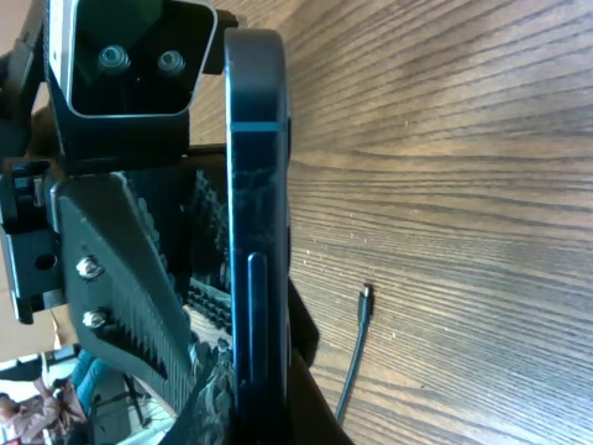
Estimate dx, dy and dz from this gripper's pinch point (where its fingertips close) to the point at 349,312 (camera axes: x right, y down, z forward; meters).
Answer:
(0.047, 0.036, 0.226)

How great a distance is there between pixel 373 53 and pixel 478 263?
149 millimetres

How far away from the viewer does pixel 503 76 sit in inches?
8.37

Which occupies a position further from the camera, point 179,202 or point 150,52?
point 179,202

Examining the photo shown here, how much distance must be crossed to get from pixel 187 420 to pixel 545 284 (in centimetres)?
21.0

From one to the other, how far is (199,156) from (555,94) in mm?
170

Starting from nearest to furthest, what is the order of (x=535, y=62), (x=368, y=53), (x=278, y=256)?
(x=278, y=256) < (x=535, y=62) < (x=368, y=53)

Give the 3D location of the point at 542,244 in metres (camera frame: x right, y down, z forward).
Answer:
(0.125, 0.011, 0.211)

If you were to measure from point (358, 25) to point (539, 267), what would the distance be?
0.19 metres

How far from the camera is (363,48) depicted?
274 mm

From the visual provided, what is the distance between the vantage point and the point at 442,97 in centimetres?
23.8

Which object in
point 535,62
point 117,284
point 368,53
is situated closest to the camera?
point 117,284

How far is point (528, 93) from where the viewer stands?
8.10 inches

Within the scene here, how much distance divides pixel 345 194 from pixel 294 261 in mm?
89

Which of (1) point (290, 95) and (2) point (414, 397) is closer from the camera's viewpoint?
(2) point (414, 397)

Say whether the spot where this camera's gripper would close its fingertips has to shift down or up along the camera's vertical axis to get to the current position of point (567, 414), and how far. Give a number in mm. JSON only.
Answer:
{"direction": "down", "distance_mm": 65}

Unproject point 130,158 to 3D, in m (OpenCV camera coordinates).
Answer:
(-0.060, -0.023, 0.142)

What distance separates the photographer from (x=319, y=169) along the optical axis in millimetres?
321

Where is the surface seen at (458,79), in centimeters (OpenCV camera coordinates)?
(9.1, -8.0, 23.0)

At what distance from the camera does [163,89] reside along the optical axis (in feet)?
0.44

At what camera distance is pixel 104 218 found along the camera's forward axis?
0.11 metres

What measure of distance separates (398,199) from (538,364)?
12.1cm

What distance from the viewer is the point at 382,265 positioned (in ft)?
0.95

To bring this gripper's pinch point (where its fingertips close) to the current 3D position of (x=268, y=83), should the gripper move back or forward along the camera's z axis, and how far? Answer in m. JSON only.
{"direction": "back", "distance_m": 0.040}

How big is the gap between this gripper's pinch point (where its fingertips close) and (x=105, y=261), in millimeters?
57

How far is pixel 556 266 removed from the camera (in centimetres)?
20.8

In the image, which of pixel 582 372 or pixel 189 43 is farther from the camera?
pixel 582 372
